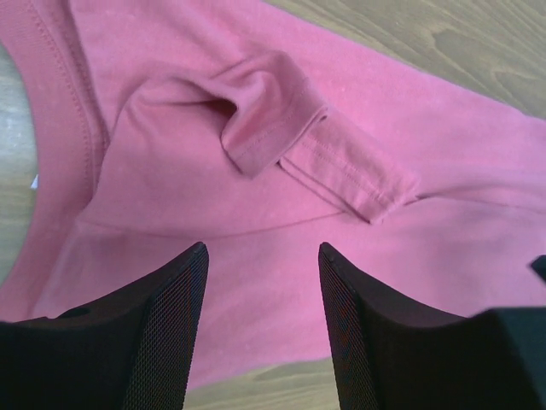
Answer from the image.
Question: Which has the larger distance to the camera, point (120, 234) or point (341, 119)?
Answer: point (341, 119)

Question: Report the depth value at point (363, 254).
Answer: 26.4 cm

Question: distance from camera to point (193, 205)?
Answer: 19.4 cm

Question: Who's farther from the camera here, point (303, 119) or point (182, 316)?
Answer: point (303, 119)

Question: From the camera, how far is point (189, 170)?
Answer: 19.1 cm

